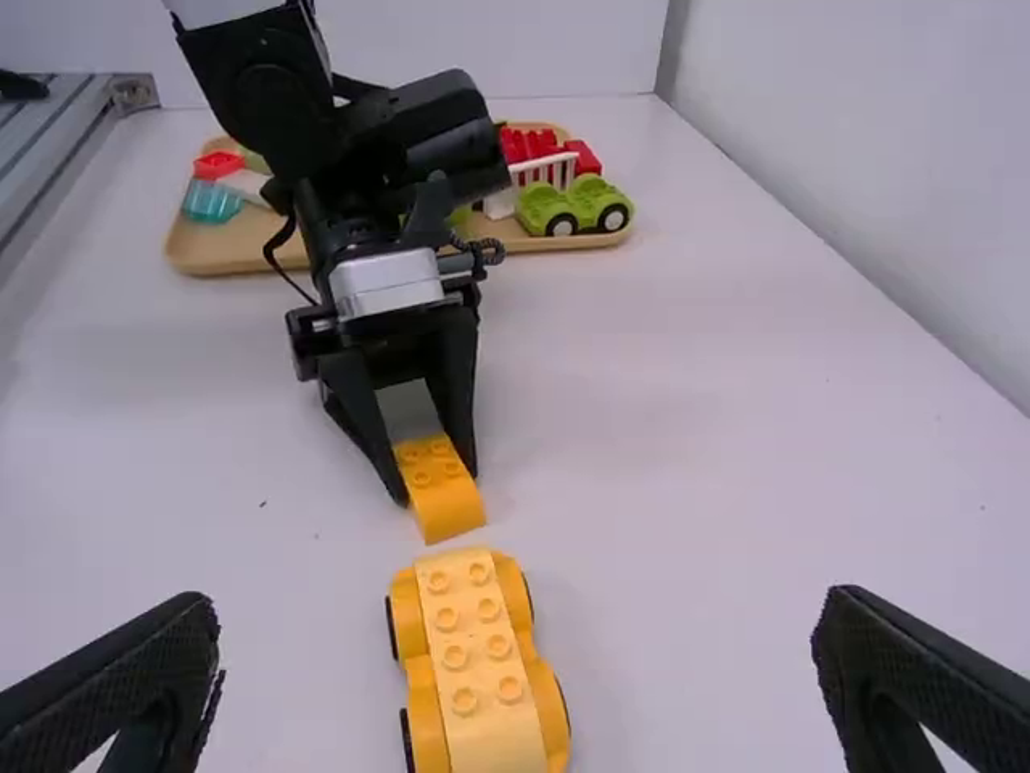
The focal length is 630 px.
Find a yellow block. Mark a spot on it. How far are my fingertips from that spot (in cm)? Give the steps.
Where the fingertips would meet: at (521, 625), depth ≈ 9.5 cm
Yellow block: at (441, 487), depth ≈ 31.4 cm
Forward = object depth - fingertip depth = 31.4 - 9.5 = 21.9 cm
Right of the fingertips ≈ -3.8 cm
Down from the fingertips ≈ 1.1 cm
Total distance = √(forward² + right² + down²) = √(21.9² + (-3.8)² + 1.1²) = 22.3 cm
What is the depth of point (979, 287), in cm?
45.1
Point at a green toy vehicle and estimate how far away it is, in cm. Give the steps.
Position in the image: (591, 205)
Opposite edges: (516, 210), (630, 200)
Size in pixels = √((630 - 516)² + (210 - 200)²) = 114 px
True size ≈ 9.7 cm
Depth = focal length × true size / size in pixels = 630 × 9.7 / 114 = 53.6 cm
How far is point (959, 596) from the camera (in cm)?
30.3
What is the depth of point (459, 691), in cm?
21.9
